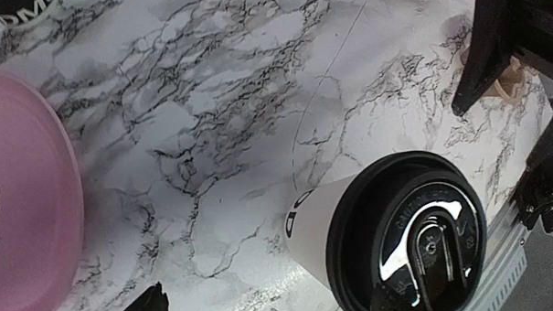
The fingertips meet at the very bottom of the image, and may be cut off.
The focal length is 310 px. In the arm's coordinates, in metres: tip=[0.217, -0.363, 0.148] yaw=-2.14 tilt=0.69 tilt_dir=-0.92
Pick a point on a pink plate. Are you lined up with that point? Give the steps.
Pink plate: at (26, 200)
Going straight down, the gripper lands at: (222, 253)
Offset right in the picture: about -0.149 m
Offset up in the picture: about 0.031 m
Picture right, in the arm's axes = (cos(yaw), sin(yaw)) = (cos(-2.14), sin(-2.14)) = (-0.539, -0.842)
Picture up, in the arm's axes = (-sin(yaw), cos(yaw)) = (0.842, -0.539)
Move = offset right * picture right + offset up * picture up = -0.149 * (-0.539, -0.842) + 0.031 * (0.842, -0.539) = (0.106, 0.109) m
New position = tip + move = (0.217, -0.363) + (0.106, 0.109) = (0.323, -0.254) m
Length of the move = sqrt(0.106^2 + 0.109^2) = 0.152 m
Lined up (within 0.02 m)? 0.152 >= 0.02, so no
